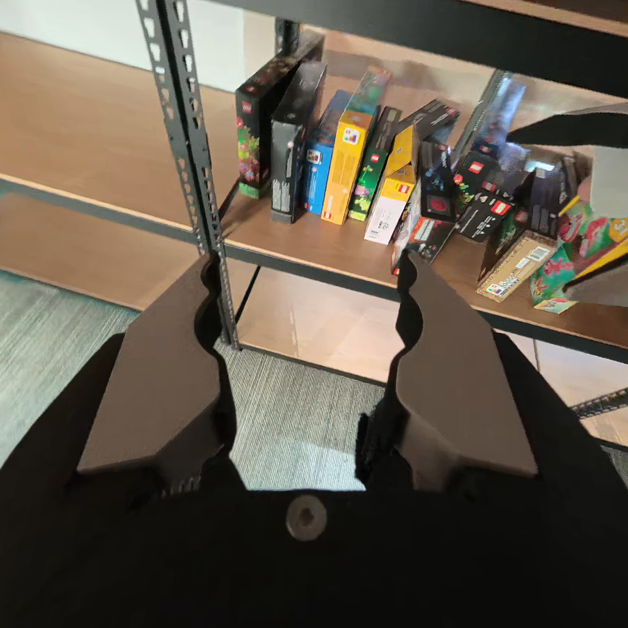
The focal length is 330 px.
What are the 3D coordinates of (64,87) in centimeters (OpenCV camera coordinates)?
(-78.8, -71.4, 97.9)

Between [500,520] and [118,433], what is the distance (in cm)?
6.8

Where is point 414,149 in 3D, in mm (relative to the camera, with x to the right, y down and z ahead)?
(214, -353, 688)

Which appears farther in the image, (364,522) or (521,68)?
(521,68)

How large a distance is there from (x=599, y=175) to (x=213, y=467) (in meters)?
0.222

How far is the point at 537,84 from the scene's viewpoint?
917 mm

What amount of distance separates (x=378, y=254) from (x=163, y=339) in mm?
769

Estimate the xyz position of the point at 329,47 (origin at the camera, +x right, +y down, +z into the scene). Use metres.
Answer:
(0.044, -0.768, 0.897)

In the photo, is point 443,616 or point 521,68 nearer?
point 443,616

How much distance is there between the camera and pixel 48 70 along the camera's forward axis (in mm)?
1012

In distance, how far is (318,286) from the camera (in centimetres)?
142.0

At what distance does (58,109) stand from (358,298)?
1.190 metres

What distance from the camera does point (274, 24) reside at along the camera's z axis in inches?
34.27

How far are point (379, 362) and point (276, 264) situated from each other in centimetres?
67.8

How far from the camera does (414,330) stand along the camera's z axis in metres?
0.097

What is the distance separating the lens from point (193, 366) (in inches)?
3.15

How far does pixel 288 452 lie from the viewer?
120.2cm

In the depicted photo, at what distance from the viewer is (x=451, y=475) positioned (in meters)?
0.065

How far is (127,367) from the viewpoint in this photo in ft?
0.261

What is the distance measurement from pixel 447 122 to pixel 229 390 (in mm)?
1066
